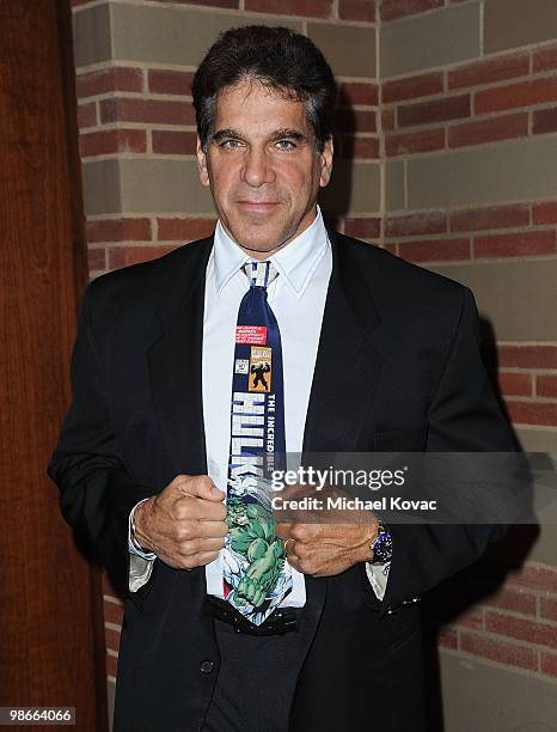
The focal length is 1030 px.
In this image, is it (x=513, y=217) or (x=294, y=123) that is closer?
(x=294, y=123)

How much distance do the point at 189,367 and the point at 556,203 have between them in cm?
146

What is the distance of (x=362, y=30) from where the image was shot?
3600 millimetres

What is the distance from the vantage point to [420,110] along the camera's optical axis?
3.51m

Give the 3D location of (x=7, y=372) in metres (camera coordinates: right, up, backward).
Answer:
(-0.84, -0.02, -3.20)

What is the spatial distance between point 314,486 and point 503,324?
150 cm

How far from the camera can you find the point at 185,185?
324 centimetres

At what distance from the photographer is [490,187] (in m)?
3.30

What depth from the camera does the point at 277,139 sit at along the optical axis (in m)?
2.15

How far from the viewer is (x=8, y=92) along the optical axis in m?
3.12

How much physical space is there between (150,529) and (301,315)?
1.84 feet

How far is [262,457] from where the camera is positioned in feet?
6.93

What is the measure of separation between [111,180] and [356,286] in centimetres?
118

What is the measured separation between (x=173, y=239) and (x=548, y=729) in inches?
77.2

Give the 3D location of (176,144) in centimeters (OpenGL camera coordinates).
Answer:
(-32, 69, -321)

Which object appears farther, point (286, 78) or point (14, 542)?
point (14, 542)

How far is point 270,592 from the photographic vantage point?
82.5 inches

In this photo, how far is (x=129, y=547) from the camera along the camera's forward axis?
216 centimetres

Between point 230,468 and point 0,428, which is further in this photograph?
point 0,428

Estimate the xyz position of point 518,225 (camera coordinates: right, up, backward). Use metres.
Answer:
(0.75, 0.44, -3.23)

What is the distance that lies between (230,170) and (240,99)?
145 mm
